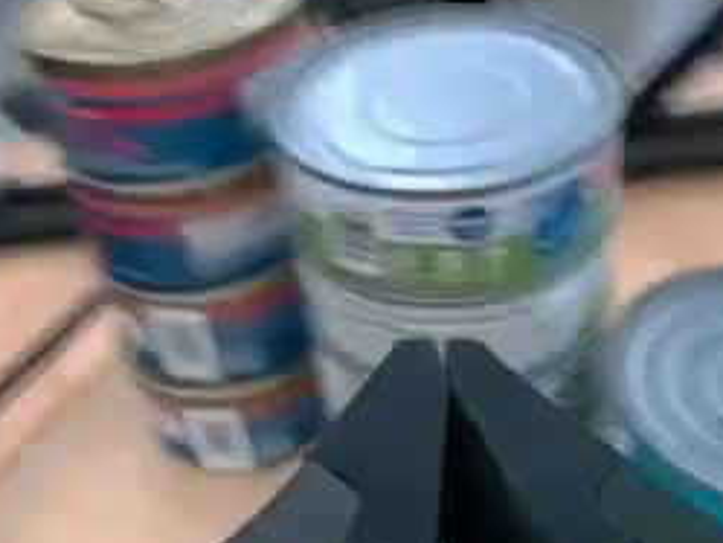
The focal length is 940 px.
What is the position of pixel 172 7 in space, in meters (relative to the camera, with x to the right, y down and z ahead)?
(-0.056, -0.079, 0.276)

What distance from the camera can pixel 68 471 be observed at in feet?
1.827

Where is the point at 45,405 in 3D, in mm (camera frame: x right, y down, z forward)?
(-205, 86, 609)

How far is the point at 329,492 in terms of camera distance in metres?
0.070

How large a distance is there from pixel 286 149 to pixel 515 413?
14.2cm

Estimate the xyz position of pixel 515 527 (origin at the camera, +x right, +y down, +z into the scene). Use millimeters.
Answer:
(12, 20, 74)

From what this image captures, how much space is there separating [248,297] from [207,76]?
7.7 centimetres

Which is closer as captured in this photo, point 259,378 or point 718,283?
point 718,283

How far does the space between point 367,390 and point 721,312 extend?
7.36 inches

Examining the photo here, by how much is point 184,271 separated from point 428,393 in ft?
0.702

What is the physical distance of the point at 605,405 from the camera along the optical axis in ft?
0.794

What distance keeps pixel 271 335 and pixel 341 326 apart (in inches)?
3.05

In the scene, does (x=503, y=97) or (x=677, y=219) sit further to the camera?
(x=677, y=219)

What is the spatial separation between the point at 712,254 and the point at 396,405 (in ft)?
2.024

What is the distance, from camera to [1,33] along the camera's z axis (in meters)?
3.495

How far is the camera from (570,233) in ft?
0.702

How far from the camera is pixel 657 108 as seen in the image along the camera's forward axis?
0.723 meters

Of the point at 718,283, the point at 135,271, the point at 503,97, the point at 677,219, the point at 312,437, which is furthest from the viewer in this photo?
the point at 677,219

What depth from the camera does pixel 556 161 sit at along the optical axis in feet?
0.673

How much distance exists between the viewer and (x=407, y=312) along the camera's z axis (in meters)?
0.222

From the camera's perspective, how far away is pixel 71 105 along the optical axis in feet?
0.877

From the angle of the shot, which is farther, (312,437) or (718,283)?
(312,437)

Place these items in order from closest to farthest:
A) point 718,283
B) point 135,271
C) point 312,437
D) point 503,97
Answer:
point 503,97, point 718,283, point 135,271, point 312,437
